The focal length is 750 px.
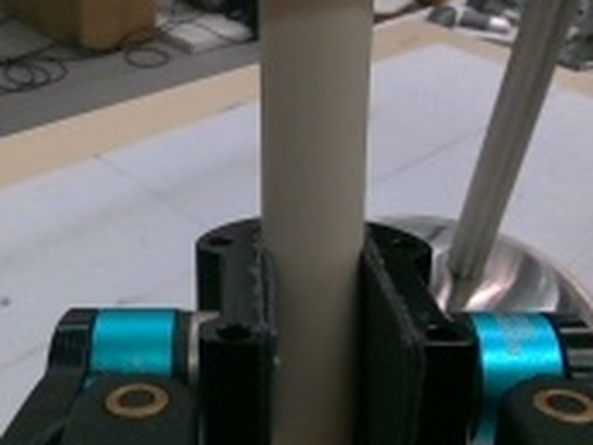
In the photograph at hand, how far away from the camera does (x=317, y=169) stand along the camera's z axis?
0.087 meters

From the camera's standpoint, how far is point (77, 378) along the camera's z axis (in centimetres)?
7.6

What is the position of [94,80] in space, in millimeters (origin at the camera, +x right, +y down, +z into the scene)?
(-593, -415, 2147)

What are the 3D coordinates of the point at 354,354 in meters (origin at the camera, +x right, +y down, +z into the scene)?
(0.007, 0.016, 0.093)

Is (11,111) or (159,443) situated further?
(11,111)

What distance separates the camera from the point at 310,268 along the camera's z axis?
0.089 m

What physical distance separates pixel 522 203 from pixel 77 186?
278 millimetres

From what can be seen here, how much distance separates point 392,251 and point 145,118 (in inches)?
17.85

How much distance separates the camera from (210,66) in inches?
91.23

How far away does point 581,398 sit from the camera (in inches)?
2.88

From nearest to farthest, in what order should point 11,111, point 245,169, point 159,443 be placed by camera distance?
point 159,443, point 245,169, point 11,111

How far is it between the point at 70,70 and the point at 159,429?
7.472 ft

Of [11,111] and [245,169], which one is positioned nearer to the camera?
[245,169]

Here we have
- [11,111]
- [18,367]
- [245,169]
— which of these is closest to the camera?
[18,367]

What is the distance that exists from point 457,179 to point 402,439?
438 mm

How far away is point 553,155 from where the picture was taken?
55.5 centimetres

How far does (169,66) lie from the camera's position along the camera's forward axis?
2292 millimetres

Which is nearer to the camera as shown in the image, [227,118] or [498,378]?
[498,378]

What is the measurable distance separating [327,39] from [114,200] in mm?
363

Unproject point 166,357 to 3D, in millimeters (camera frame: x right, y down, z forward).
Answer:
(-14, 14, 78)

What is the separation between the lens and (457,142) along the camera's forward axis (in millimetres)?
552

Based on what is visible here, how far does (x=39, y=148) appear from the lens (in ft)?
1.545

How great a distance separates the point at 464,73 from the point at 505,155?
14.00 inches
